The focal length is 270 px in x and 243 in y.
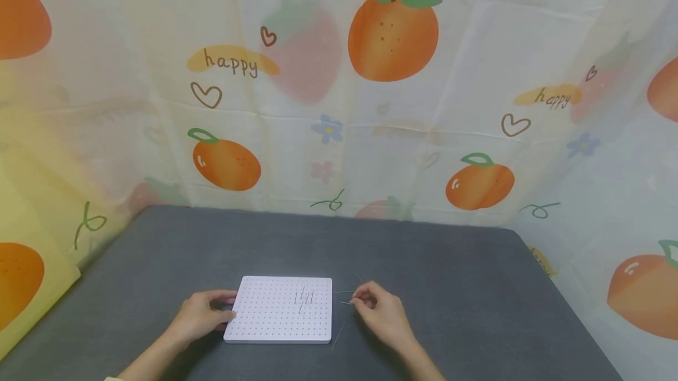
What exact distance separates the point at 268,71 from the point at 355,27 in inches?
6.60

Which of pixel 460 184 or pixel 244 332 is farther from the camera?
pixel 460 184

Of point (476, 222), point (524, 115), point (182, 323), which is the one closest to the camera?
point (182, 323)

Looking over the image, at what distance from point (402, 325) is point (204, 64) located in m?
0.578

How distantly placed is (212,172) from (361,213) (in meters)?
0.394

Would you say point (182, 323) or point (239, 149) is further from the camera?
point (239, 149)

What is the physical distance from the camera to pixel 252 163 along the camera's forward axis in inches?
24.36

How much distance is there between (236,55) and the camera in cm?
46.2

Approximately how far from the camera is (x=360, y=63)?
0.470 meters

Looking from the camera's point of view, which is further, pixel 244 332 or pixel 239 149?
pixel 239 149

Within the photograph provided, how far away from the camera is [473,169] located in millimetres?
630

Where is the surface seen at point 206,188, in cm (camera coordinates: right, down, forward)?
(-33.6, -0.5, 68.9)

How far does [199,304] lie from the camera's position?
0.427 m

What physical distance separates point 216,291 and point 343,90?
0.458m

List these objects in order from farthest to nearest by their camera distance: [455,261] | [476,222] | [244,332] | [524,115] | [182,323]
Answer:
[476,222] > [455,261] > [524,115] > [244,332] > [182,323]

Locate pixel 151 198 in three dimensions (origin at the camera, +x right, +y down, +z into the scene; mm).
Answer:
(-490, 23, 710)

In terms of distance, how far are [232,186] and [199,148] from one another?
0.123 m

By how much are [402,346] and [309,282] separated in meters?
0.226

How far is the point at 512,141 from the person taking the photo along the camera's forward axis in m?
0.576

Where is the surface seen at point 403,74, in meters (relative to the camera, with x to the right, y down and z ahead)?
(0.117, -0.236, 0.487)

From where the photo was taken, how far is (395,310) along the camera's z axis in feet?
1.384

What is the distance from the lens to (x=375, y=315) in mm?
420

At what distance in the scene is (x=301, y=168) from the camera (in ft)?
2.072
